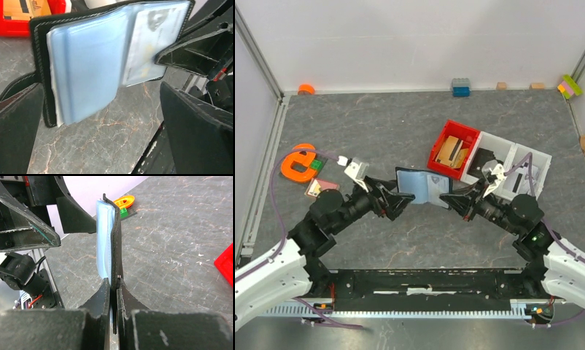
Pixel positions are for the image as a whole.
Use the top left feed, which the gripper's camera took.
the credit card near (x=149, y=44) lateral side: Right.
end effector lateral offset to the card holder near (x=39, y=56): 41 millimetres left.
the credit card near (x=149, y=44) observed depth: 200 millimetres.
